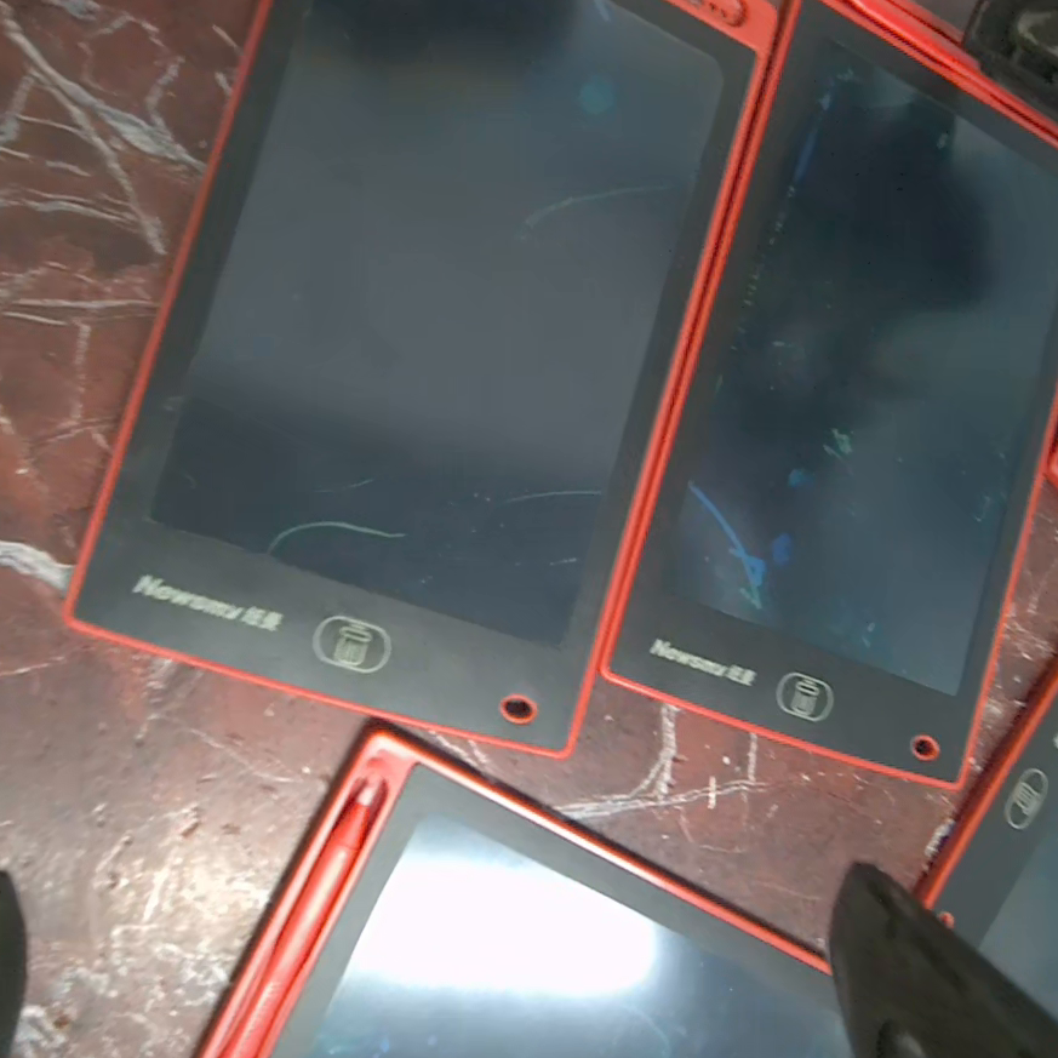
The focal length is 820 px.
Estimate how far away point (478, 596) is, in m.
0.23
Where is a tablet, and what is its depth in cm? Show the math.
Location: (367, 507)
Edges: (201, 192), (679, 335)
Size in pixels = √((679 − 201)² + (335 − 192)²) = 499 px
Physical size ≈ 14.1 cm
Depth = focal length × physical size ÷ size in pixels = 820 × 14.1 ÷ 499 = 23.2 cm
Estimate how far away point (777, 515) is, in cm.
25.4
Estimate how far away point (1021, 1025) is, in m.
0.07
